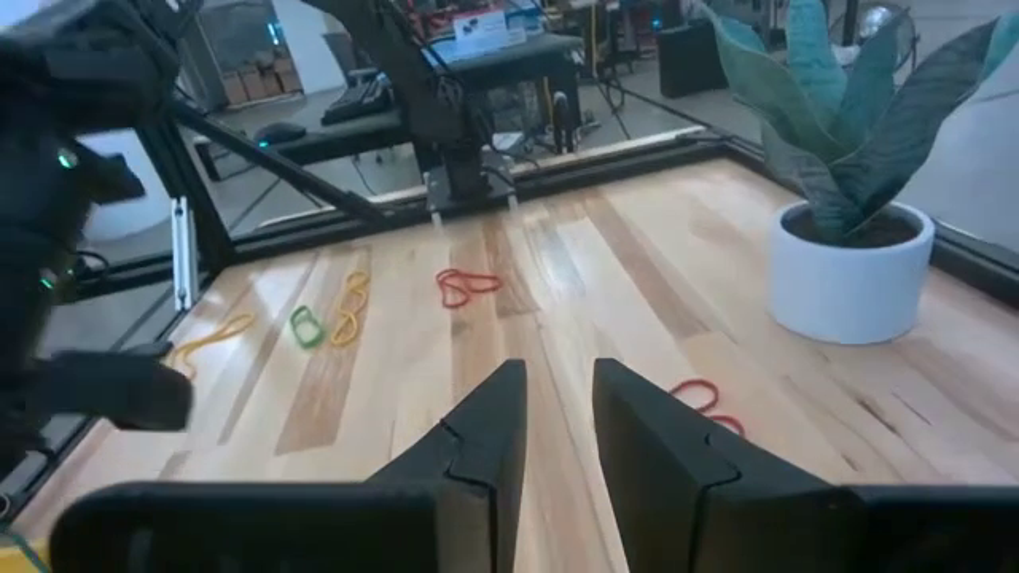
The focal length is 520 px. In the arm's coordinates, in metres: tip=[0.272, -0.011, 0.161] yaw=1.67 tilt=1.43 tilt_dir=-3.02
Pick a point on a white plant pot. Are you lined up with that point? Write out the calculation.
White plant pot: at (844, 288)
Going straight down, the gripper lands: below the image
Error right in the image ≈ 0.194 m
Error up in the image ≈ 0.216 m
Image right, in the arm's axes = (cos(yaw), sin(yaw)) = (cos(1.67), sin(1.67)) = (-0.099, 0.995)
Image up, in the arm's axes = (-sin(yaw), cos(yaw)) = (-0.995, -0.099)
Move = error right × image right + error up × image up = 0.194 × (-0.099, 0.995) + 0.216 × (-0.995, -0.099) = (-0.234, 0.172) m
Target = tip + move = (0.272, -0.011) + (-0.234, 0.172) = (0.038, 0.161) m
Distance to move = √((-0.234)² + 0.172²) = 0.290 m
Lined up (within 0.02 m)? 0.290 ≥ 0.02, so no
